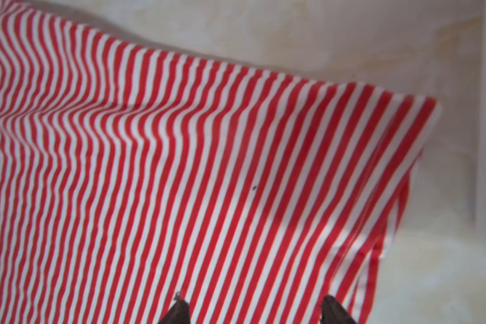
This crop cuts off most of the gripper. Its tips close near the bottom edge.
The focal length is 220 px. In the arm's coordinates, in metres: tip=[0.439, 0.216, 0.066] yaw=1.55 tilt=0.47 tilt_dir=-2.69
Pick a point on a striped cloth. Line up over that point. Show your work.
Striped cloth: at (152, 174)
Spot straight below the gripper: (275, 265)
Gap right in the image ≈ -0.093 m
Gap up in the image ≈ 0.056 m
Image right, in the arm's axes = (cos(yaw), sin(yaw)) = (cos(1.55), sin(1.55)) = (0.021, 1.000)
Image up, in the arm's axes = (-sin(yaw), cos(yaw)) = (-1.000, 0.021)
Move = gap right × image right + gap up × image up = -0.093 × (0.021, 1.000) + 0.056 × (-1.000, 0.021) = (-0.058, -0.092) m
Target = tip + move = (0.439, 0.216) + (-0.058, -0.092) = (0.381, 0.124) m
Distance to move = √((-0.058)² + (-0.092)²) = 0.109 m
Lined up before moving (within 0.02 m)? 0.109 ≥ 0.02, so no
